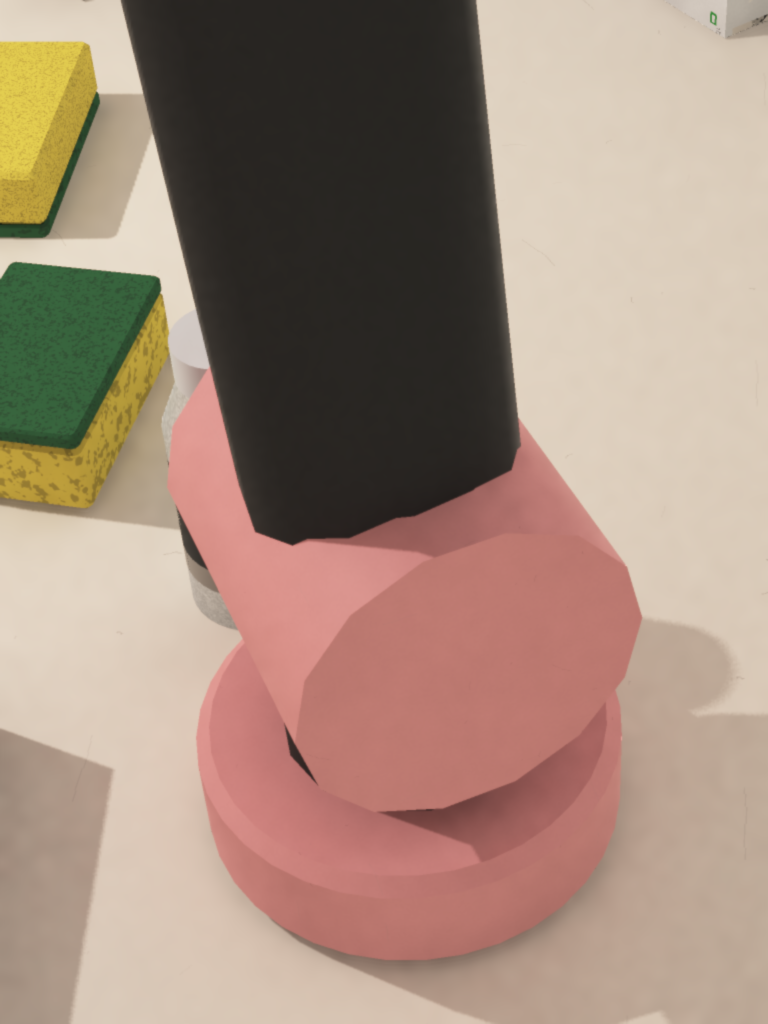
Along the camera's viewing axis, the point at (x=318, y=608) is 17 inches out.
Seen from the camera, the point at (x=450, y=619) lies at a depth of 17 inches.
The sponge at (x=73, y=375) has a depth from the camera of 25 inches.
